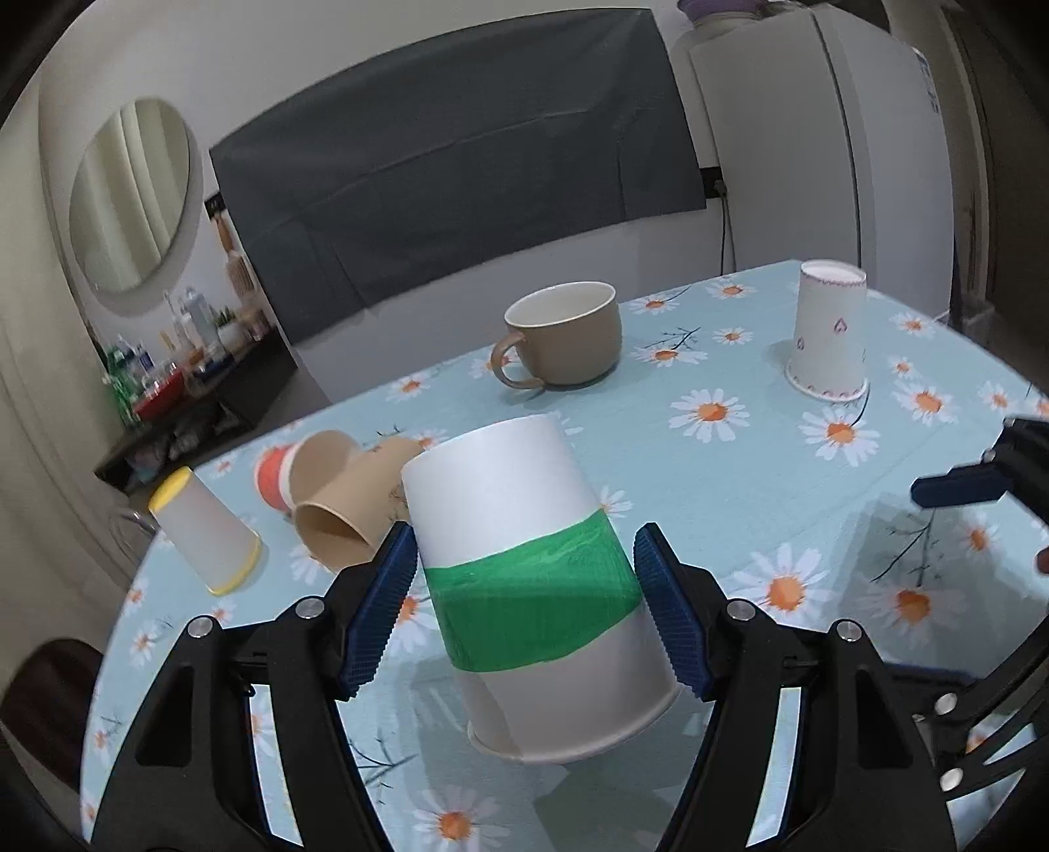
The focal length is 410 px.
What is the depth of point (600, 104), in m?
0.71
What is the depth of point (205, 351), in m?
0.80
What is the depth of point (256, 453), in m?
0.44
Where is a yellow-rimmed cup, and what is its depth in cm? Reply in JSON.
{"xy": [213, 539], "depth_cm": 24.0}
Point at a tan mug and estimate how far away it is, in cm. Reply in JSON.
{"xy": [566, 329], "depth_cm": 30.1}
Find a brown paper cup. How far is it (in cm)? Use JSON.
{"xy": [347, 519], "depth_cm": 19.3}
